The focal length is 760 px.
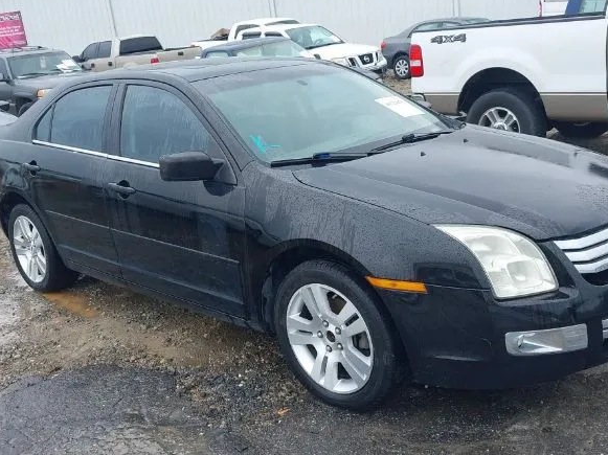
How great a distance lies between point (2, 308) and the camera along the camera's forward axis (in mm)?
5537

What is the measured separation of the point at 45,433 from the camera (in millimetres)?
3709

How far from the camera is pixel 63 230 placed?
504 cm

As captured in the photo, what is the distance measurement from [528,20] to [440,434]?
17.8 feet

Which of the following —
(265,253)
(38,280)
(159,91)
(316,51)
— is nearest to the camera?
(265,253)

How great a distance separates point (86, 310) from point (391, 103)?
2529 millimetres

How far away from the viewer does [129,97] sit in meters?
4.54

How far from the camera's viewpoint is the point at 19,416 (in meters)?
3.91

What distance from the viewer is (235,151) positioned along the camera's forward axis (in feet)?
12.7

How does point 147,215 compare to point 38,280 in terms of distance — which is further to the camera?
point 38,280

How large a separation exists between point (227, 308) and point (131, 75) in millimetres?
1638

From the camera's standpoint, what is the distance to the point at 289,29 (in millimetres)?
17326

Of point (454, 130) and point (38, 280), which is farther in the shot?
point (38, 280)

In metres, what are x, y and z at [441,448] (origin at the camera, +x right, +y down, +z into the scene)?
(0.58, 0.94, 3.24)

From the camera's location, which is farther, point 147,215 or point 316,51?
point 316,51

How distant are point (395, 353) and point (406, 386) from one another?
537 millimetres

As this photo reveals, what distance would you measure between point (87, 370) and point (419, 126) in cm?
241

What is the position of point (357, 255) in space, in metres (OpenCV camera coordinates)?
(0.23, 0.12, 3.26)

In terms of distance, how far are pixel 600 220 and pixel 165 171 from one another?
2016 millimetres

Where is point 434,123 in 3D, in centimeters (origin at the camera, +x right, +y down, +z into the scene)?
(80, -63, 463)

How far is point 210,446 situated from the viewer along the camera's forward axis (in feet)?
11.3

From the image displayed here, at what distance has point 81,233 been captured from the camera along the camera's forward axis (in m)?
4.88

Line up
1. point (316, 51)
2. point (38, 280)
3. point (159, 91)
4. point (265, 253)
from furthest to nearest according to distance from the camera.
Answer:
point (316, 51) → point (38, 280) → point (159, 91) → point (265, 253)
